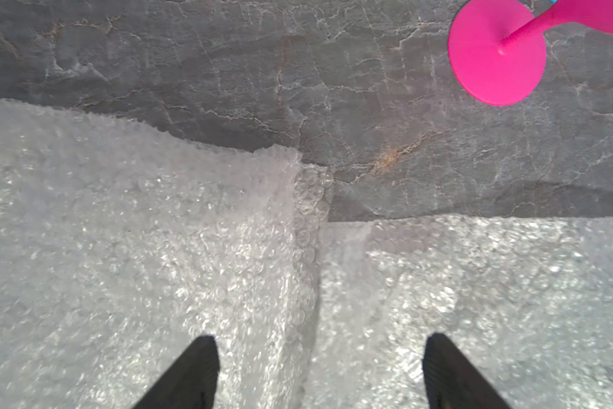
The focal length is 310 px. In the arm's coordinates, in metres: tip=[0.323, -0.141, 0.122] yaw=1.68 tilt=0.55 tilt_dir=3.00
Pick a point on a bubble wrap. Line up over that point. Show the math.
Bubble wrap: at (598, 315)
Spot straight below the gripper: (289, 274)
Gap right in the picture: about 0.227 m
Gap up in the picture: about -0.036 m
Picture right, in the arm's axes = (cos(yaw), sin(yaw)) = (cos(1.68), sin(1.68)) = (-0.109, 0.994)
Picture up, in the arm's axes = (-sin(yaw), cos(yaw)) = (-0.994, -0.109)
Move = gap right * picture right + gap up * picture up = 0.227 * (-0.109, 0.994) + (-0.036) * (-0.994, -0.109) = (0.011, 0.230) m
Goal = tip + move = (0.323, -0.141) + (0.011, 0.230) = (0.334, 0.089) m
Length of the move = sqrt(0.011^2 + 0.230^2) = 0.230 m
Lined up already (within 0.02 m)? 0.230 >= 0.02, so no
